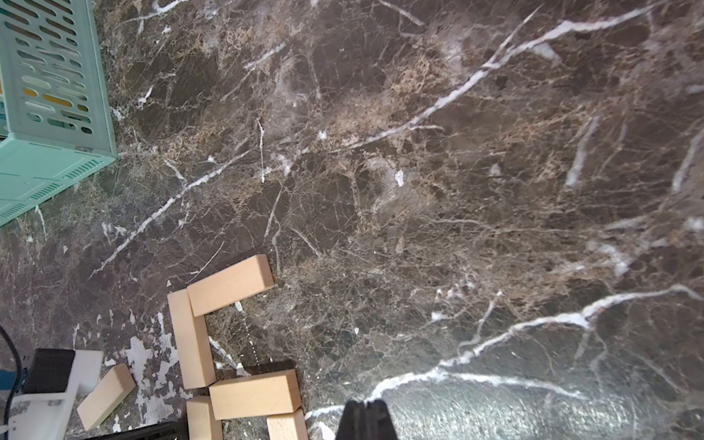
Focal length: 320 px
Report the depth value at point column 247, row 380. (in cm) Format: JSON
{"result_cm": 28.9}
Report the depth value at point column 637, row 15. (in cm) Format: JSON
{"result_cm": 19.3}
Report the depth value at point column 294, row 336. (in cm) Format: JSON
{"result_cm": 28.5}
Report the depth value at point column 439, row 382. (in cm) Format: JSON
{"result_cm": 23.3}
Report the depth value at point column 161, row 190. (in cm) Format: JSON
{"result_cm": 35.5}
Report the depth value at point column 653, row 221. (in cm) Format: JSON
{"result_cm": 18.6}
